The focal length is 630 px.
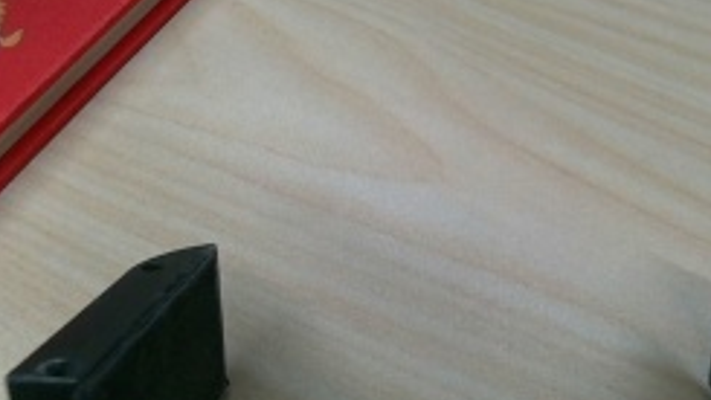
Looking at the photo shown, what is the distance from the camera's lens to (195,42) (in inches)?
5.65

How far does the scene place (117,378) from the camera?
63 millimetres

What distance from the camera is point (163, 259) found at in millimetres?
85

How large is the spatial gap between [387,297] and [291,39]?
0.215 feet

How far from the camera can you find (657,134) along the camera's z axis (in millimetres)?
125

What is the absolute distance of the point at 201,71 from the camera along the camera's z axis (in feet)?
0.456

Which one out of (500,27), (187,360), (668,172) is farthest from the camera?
(500,27)

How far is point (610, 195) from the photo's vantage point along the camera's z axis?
0.118 m

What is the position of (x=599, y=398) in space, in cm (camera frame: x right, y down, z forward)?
(3.9, 3.2, 9.7)

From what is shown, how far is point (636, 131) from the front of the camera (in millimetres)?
126

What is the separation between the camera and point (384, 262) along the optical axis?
112 mm

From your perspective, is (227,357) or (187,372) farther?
(227,357)

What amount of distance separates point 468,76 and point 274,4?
4.9cm

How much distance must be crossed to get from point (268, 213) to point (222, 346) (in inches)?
1.13

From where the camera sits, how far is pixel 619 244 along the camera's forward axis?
11.2cm

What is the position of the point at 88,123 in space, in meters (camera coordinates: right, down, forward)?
(-0.053, -0.015, 0.132)

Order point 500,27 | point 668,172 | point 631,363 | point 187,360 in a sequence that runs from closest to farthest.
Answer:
point 187,360 → point 631,363 → point 668,172 → point 500,27

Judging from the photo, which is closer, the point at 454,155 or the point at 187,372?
the point at 187,372

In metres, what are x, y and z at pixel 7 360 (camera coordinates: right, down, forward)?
(-0.056, 0.026, 0.105)

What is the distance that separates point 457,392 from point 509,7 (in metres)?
0.092

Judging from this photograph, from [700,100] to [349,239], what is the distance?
81 millimetres

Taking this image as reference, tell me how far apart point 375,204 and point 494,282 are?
2.7 cm
